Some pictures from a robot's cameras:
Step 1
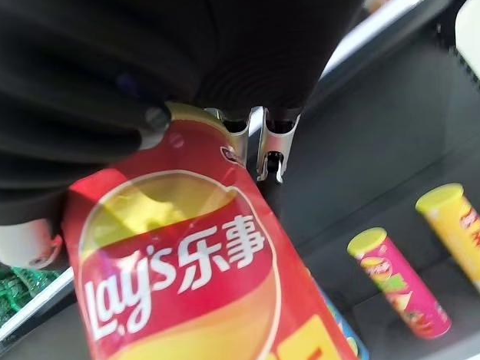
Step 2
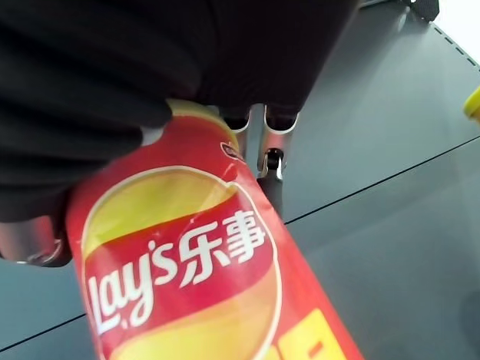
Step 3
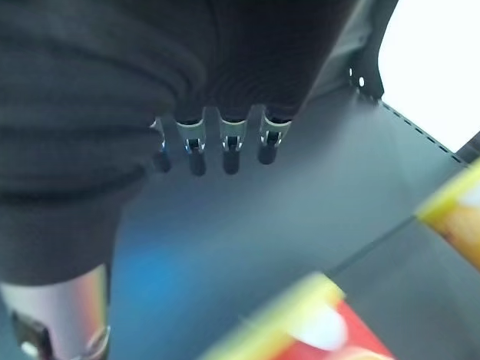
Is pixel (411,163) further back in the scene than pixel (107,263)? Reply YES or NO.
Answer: YES
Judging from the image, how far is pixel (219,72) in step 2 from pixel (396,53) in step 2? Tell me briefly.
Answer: Roughly 383 millimeters.
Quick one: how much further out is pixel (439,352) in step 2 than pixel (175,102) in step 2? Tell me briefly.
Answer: That's about 120 millimeters.
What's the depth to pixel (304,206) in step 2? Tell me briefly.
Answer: Somewhere near 254 millimeters.
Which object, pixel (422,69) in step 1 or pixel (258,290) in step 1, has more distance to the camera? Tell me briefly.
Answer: Pixel (422,69) in step 1 lies farther out.
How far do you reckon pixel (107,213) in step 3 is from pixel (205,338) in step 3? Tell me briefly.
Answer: It's about 263 millimeters.
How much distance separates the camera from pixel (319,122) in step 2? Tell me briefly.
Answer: The camera is 291 millimeters from pixel (319,122) in step 2.
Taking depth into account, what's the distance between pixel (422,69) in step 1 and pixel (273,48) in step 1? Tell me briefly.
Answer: I get 590 millimeters.
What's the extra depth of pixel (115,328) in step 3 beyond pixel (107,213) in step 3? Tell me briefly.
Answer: Roughly 209 millimeters farther from the camera.
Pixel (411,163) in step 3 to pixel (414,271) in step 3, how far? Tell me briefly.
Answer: I get 160 millimeters.
